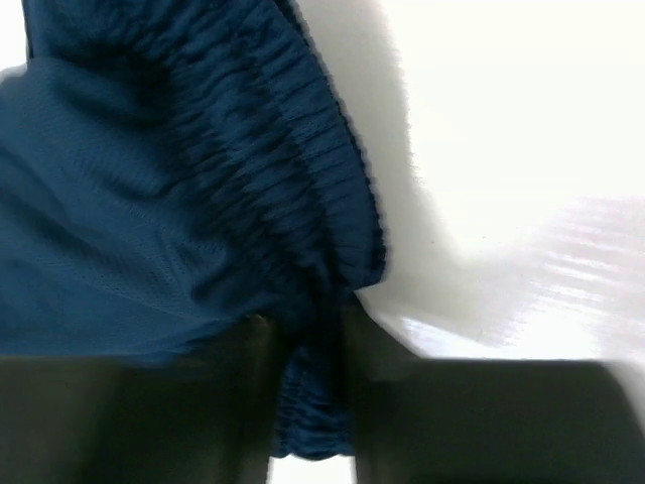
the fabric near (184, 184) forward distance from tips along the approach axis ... 1.0 cm.
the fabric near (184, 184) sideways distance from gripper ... Left by 4.0 cm.
